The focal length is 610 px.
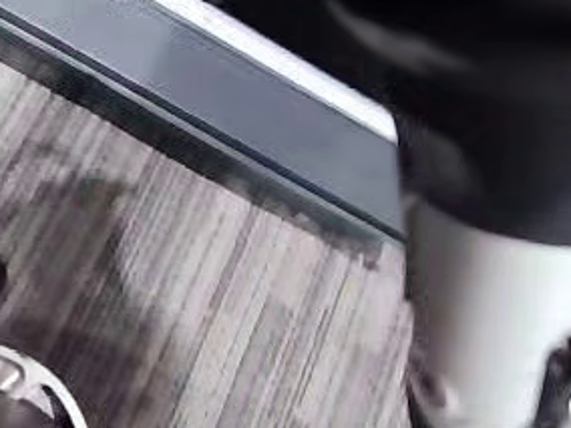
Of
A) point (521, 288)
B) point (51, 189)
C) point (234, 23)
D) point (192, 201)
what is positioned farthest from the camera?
point (192, 201)

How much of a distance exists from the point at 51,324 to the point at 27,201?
11.0cm

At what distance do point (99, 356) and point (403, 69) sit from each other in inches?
20.60

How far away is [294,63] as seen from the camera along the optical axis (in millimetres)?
505

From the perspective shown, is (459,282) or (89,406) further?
(89,406)

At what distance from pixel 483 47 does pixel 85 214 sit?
52.2cm

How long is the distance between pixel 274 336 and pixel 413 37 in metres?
0.561

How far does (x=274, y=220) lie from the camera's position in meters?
0.619

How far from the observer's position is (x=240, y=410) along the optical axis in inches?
23.26

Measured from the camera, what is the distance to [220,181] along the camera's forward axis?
0.598 metres

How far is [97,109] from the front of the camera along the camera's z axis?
55.4 centimetres

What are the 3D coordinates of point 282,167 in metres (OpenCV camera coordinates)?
(-0.004, -0.039, 0.505)

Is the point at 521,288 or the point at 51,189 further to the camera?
the point at 51,189

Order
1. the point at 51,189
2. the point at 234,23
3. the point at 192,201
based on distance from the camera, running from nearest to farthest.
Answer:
the point at 234,23
the point at 51,189
the point at 192,201

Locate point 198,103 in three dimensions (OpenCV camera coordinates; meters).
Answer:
(-0.070, -0.089, 0.475)

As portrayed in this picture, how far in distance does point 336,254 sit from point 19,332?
315 millimetres

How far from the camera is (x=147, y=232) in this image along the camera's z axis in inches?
22.30

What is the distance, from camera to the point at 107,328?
545 mm

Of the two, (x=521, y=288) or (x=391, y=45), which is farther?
(x=521, y=288)

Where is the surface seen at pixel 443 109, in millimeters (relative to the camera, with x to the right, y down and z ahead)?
(18, -12, 73)

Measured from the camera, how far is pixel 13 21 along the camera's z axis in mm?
419

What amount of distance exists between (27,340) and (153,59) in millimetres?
267

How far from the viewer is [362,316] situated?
65.1 centimetres
